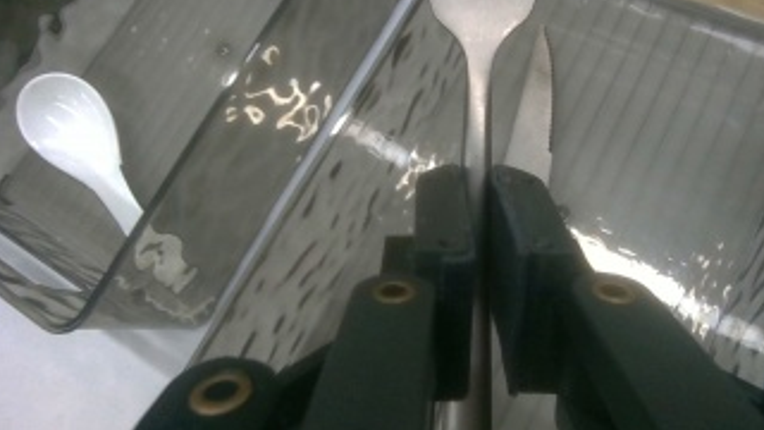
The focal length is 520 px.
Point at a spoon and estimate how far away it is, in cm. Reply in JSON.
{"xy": [63, 111], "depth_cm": 26.4}
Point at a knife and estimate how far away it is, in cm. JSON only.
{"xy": [528, 149], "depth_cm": 24.2}
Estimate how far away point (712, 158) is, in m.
0.229
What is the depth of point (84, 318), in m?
0.170
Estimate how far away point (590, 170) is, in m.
0.235
